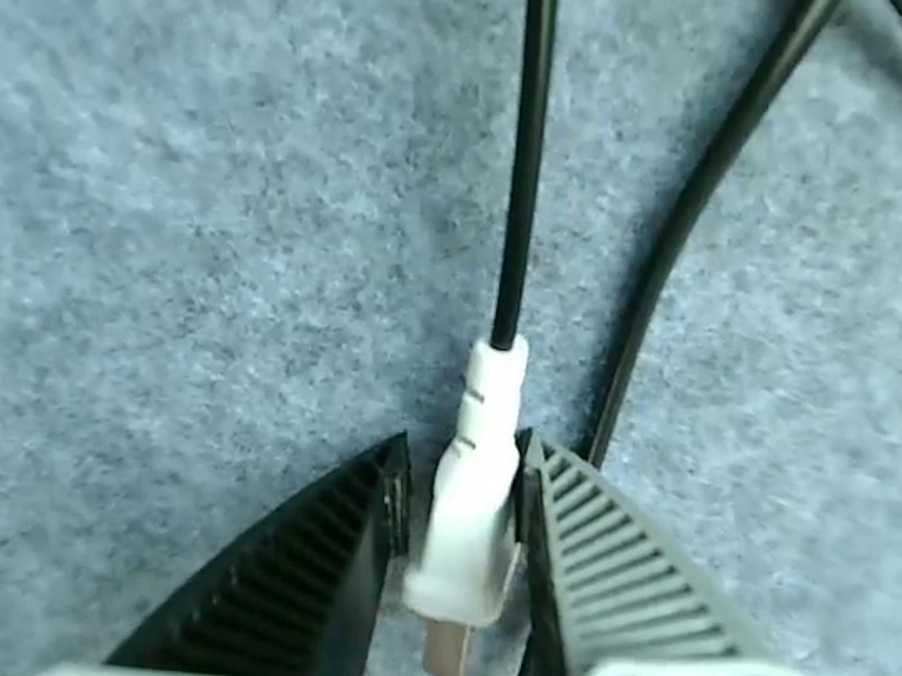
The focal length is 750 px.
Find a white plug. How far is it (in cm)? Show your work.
Pixel: (456, 585)
Endpoints: (433, 493), (511, 517)
Apparent size = sqrt((511 - 433)^2 + (517 - 493)^2) = 82 px
Physical size: about 1.2 cm
Depth = focal length * physical size / apparent size = 750 * 1.2 / 82 = 11.0 cm
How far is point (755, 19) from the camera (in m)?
0.095
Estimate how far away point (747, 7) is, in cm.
9.5
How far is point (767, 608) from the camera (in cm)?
13.1
